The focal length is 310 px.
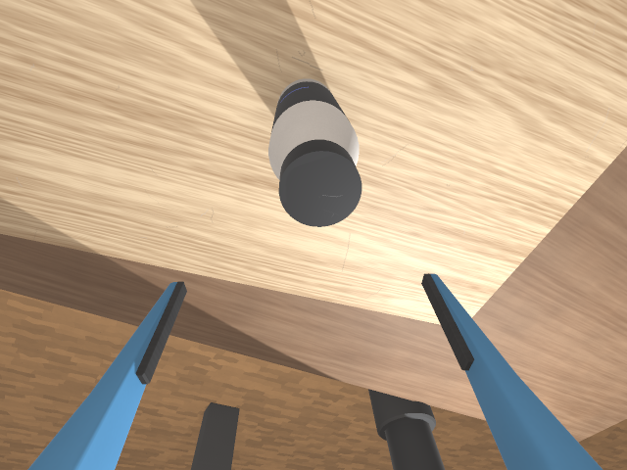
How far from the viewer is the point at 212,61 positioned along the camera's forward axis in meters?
0.199

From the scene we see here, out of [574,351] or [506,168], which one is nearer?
[506,168]

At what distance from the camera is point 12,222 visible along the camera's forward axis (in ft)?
0.837

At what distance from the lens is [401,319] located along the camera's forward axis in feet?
1.154

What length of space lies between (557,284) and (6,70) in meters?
0.510

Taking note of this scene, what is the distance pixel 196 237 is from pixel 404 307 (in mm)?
231

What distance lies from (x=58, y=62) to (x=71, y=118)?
0.035 m

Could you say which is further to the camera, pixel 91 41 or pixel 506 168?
pixel 506 168

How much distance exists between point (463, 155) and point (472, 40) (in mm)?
79

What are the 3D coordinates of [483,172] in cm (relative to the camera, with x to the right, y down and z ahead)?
(14.2, -5.2, 25.4)

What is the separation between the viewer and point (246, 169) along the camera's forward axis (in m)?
0.241

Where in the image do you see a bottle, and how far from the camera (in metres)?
[314, 164], 0.104 metres

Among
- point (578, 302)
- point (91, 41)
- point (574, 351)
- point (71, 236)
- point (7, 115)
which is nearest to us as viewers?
point (91, 41)

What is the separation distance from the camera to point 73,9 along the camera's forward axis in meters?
0.180

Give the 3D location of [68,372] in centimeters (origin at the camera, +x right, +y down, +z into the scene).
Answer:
(-132.7, 74.4, 164.9)

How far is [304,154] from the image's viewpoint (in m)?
0.102

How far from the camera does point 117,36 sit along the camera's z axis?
18.9cm

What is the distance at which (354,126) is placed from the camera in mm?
227
